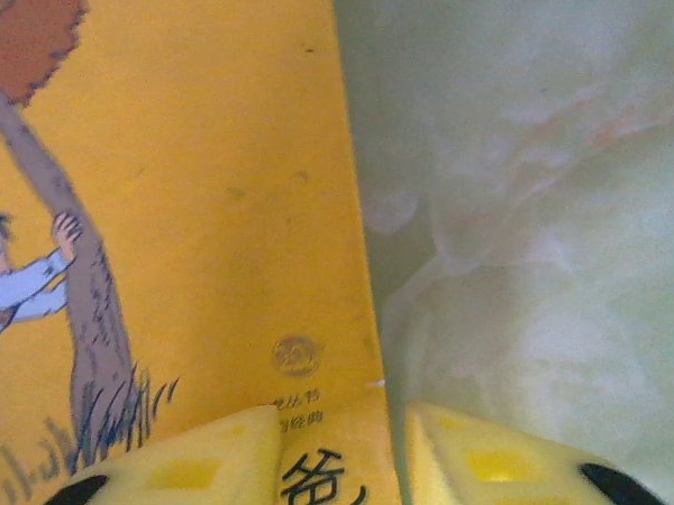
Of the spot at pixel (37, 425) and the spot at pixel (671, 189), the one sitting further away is the spot at pixel (37, 425).
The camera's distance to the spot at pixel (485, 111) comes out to 0.084 meters.
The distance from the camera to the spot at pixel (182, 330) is 0.096 meters.
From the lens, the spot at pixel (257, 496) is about 0.073 meters away.
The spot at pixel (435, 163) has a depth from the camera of 0.089 meters.
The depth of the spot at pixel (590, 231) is 0.080 meters.
